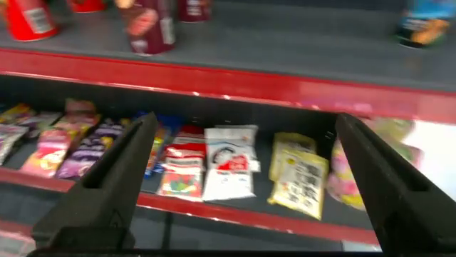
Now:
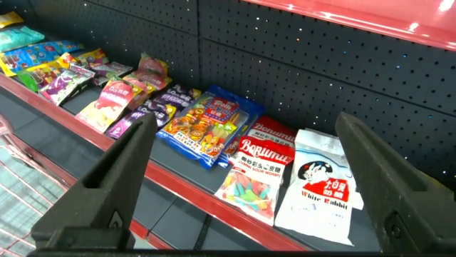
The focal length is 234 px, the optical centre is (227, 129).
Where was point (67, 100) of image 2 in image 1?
[8, 158]
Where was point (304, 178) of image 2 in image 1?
[215, 162]
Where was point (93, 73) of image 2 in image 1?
[27, 128]
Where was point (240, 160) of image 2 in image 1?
[169, 163]
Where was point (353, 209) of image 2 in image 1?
[252, 172]
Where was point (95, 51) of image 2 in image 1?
[17, 106]
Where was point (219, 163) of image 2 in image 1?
[156, 170]
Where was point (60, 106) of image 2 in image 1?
[3, 165]
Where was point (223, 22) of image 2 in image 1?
hidden
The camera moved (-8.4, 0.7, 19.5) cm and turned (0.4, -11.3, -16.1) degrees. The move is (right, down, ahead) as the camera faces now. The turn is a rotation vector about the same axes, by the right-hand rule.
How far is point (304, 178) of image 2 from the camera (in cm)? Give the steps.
Same point in image 1: (215, 162)
Lens distortion: small
Corrected for the turn = (215, 162) rotated by (-0.4, 11.3, 16.1) degrees = (252, 166)
Disparity in x = 252 − 304 = -52 px
Pixels from centre = 252 − 227 = 25 px
Depth = (focal length × move right − pixels from centre × move ahead) ÷ disparity = (234 × (-8.4) − 25 × 19.5) ÷ (-52) = (-1965.6 − 487.5) ÷ (-52) = -2453.1 ÷ (-52) = 47.2 cm
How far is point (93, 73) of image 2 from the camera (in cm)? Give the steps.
Same point in image 1: (27, 128)
Lens distortion: small
Corrected for the turn = (27, 128) rotated by (-0.4, 11.3, 16.1) degrees = (102, 87)
Disparity in y = 87 − 73 = 14 px
Pixels from centre = 87 − 129 = -42 px
Depth = (focal length × move down − pixels from centre × move ahead) ÷ disparity = (234 × 0.7 − (-42) × 19.5) ÷ 14 = (163.8 − (-819)) ÷ 14 = 982.8 ÷ 14 = 70.2 cm
